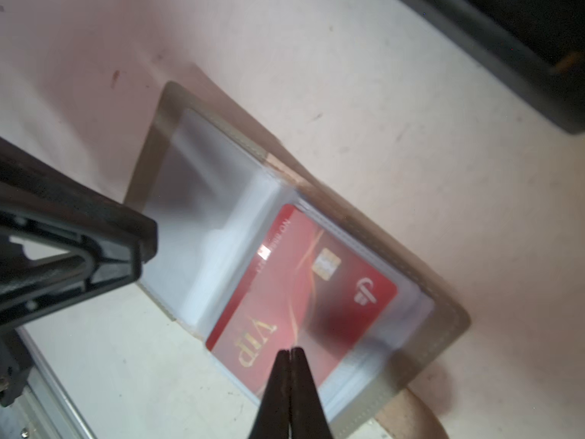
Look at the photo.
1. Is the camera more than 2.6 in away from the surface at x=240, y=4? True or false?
True.
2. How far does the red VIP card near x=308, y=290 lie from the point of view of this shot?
10.8 cm.
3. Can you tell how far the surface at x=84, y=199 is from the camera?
9.3 cm.
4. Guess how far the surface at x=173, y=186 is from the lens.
12.8 cm.
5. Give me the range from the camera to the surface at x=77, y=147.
16.7 cm.
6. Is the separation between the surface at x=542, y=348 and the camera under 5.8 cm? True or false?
False.
